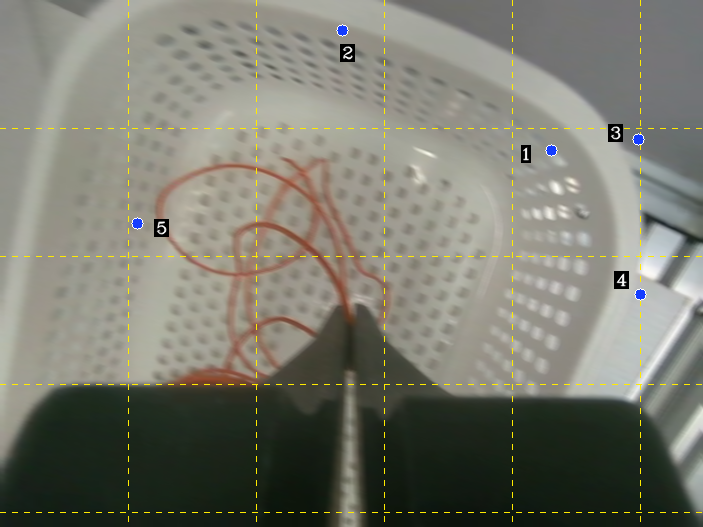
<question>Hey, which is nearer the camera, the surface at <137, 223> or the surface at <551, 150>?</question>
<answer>It's the surface at <551, 150>.</answer>
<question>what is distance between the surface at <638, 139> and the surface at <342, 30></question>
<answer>approx 6.9 inches</answer>
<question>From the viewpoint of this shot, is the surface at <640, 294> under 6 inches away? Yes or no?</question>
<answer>No</answer>
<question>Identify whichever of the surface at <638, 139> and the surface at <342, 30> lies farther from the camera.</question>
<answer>The surface at <638, 139> is deeper.</answer>
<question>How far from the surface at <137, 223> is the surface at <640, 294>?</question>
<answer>Roughly 11.3 inches in a straight line.</answer>
